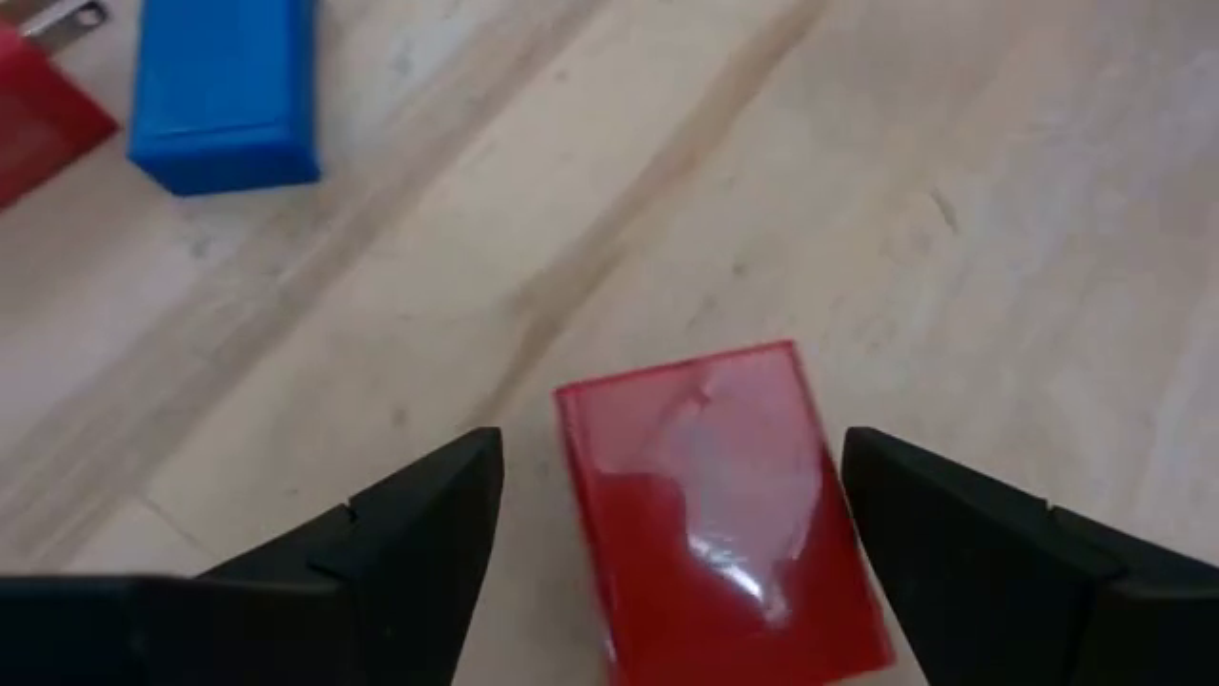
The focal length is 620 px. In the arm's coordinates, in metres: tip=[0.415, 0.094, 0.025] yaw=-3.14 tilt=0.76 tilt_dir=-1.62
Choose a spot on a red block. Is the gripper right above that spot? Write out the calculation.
Red block: at (722, 504)
Spot straight below the gripper: (672, 456)
Error right in the image ≈ 0.008 m
Error up in the image ≈ -0.009 m
Image right, in the arm's axes = (cos(yaw), sin(yaw)) = (cos(-3.14), sin(-3.14)) = (-1.000, -0.002)
Image up, in the arm's axes = (-sin(yaw), cos(yaw)) = (0.002, -1.000)
Move = error right × image right + error up × image up = 0.008 × (-1.000, -0.002) + (-0.009) × (0.002, -1.000) = (-0.008, 0.009) m
Target = tip + move = (0.415, 0.094) + (-0.008, 0.009) = (0.407, 0.103) m
Distance to move = √((-0.008)² + 0.009²) = 0.012 m
Lined up (within 0.02 m)? 0.012 < 0.02, so yes
